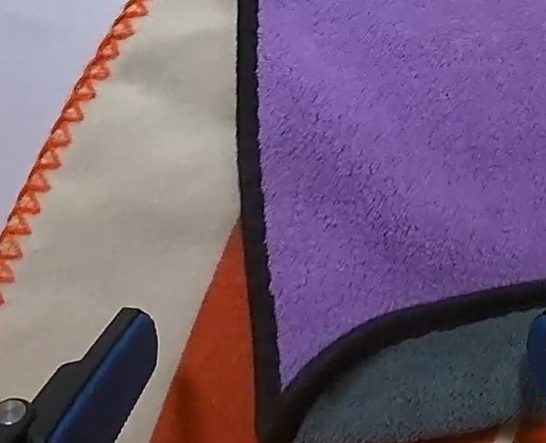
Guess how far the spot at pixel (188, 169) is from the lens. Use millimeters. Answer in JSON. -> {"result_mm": 154}
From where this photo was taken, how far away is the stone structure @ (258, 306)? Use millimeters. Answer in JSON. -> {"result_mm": null}
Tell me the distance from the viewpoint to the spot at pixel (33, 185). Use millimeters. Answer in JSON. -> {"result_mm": 160}
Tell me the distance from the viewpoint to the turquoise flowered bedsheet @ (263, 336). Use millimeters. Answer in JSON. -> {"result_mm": null}
